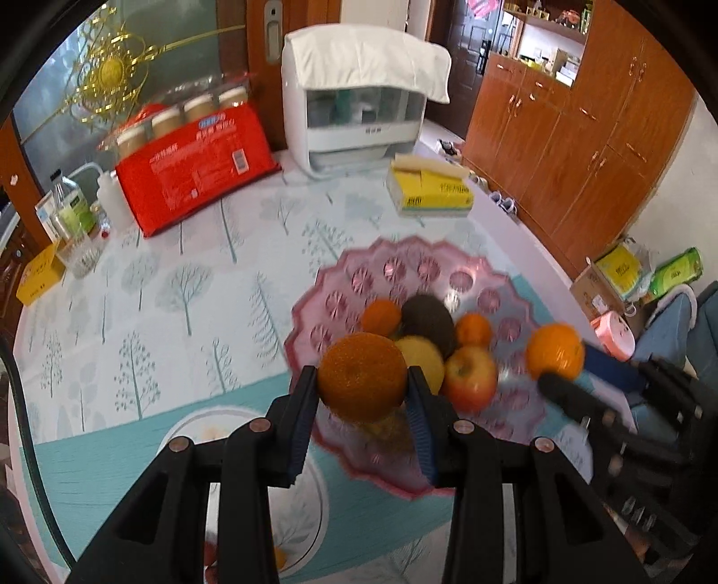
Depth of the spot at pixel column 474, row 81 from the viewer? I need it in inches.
Maybe 72 inches.
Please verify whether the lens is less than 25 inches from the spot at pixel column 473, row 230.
yes
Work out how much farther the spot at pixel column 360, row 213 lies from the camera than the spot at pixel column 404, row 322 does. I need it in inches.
The spot at pixel column 360, row 213 sits 6 inches further back.
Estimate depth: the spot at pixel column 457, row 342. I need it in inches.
Looks like 11 inches.
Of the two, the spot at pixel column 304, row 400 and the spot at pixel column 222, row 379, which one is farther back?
The spot at pixel column 222, row 379 is further.
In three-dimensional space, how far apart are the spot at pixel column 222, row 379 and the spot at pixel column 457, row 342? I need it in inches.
11 inches or so.
